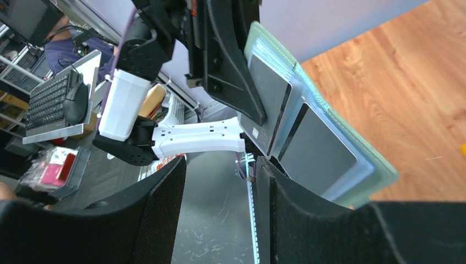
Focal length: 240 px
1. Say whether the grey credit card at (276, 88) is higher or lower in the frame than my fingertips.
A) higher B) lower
A
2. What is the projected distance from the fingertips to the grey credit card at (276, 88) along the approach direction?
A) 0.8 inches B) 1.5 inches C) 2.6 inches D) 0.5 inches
C
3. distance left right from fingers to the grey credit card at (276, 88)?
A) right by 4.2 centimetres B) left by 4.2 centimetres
A
